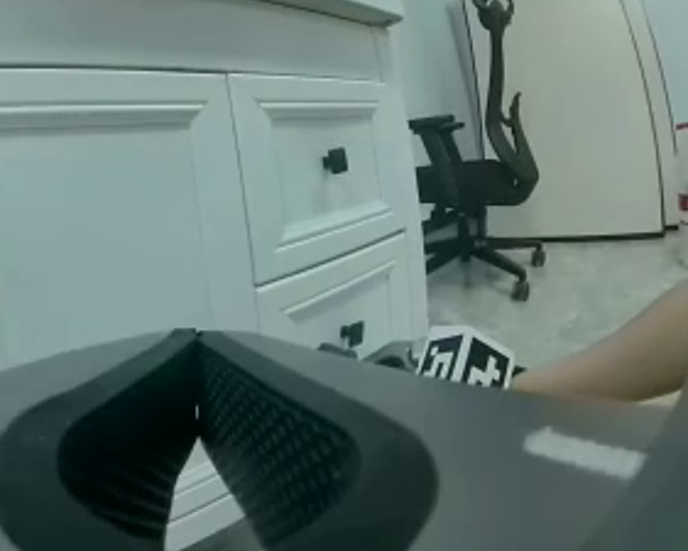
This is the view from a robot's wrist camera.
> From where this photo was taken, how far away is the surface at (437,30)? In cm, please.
248.0
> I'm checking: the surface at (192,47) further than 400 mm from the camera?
no
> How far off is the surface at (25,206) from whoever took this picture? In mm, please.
195
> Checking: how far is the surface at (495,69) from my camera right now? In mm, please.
1293
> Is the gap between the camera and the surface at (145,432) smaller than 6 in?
yes
